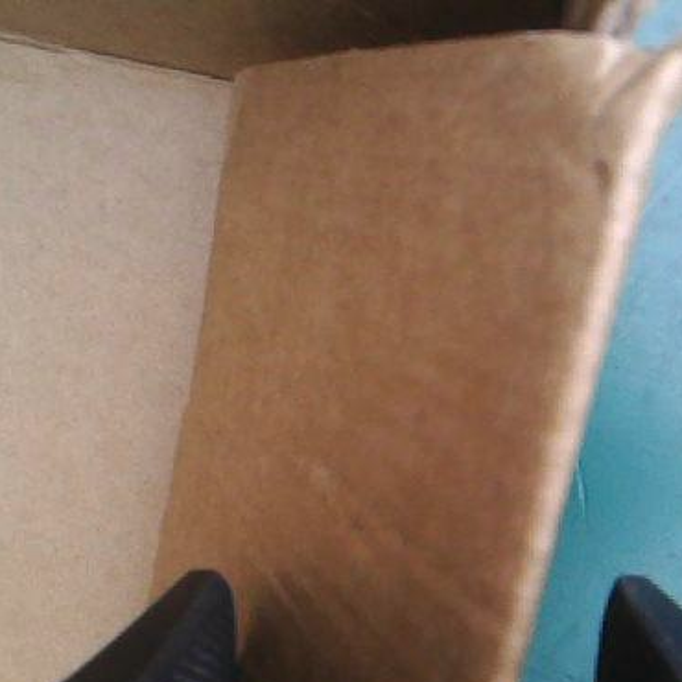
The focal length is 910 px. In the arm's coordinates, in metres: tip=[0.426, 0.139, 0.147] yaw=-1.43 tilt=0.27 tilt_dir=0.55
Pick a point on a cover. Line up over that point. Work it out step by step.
Cover: pixel (391, 332)
Going straight down, the gripper lands at: (417, 639)
Gap right in the image ≈ -0.003 m
Gap up in the image ≈ 0.041 m
Image right, in the arm's axes = (cos(yaw), sin(yaw)) = (cos(-1.43), sin(-1.43)) = (0.140, -0.990)
Image up, in the arm's axes = (-sin(yaw), cos(yaw)) = (0.990, 0.140)
Move = gap right × image right + gap up × image up = -0.003 × (0.140, -0.990) + 0.041 × (0.990, 0.140) = (0.040, 0.009) m
Target = tip + move = (0.426, 0.139) + (0.040, 0.009) = (0.466, 0.148) m
Length of the move = √(0.040² + 0.009²) = 0.041 m
Lined up before moving (within 0.02 m)? 0.041 ≥ 0.02, so no
